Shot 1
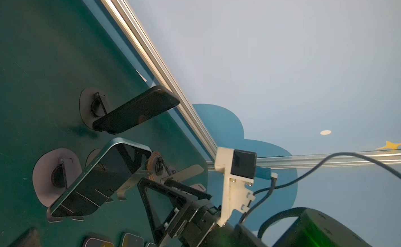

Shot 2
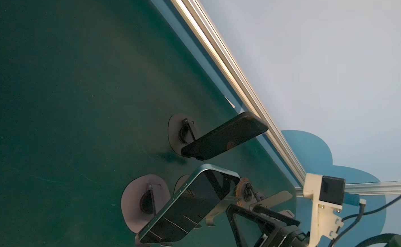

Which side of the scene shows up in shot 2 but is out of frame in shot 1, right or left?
left
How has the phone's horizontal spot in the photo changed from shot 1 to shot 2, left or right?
right
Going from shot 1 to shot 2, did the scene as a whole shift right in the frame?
yes
